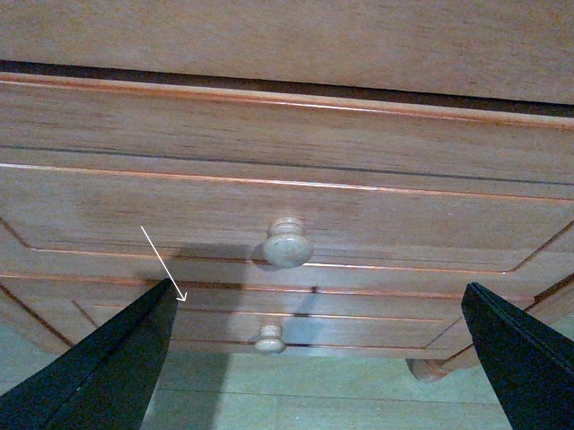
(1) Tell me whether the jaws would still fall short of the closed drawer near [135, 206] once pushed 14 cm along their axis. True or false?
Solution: False
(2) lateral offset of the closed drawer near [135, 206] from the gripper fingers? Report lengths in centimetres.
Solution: Taken left-right from the claw, the closed drawer near [135, 206] is located 7.5 cm left.
